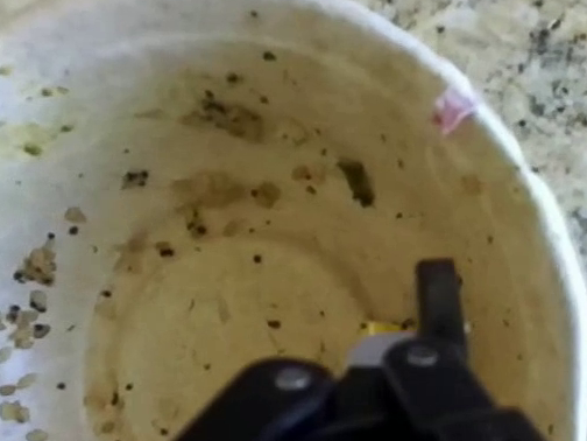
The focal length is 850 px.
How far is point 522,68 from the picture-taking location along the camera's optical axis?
25.5cm

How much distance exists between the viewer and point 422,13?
26.7 centimetres

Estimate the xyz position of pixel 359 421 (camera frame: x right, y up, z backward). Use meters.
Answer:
(0.009, -0.028, -0.117)

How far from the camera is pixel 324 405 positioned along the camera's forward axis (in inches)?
4.54

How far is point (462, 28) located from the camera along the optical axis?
0.26 m

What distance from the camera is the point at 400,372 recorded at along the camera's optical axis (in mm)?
121

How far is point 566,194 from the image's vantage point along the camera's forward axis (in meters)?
0.25

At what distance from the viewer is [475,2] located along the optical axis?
0.859 feet

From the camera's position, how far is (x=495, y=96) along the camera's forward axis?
257 millimetres

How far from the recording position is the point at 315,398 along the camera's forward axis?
0.11 metres
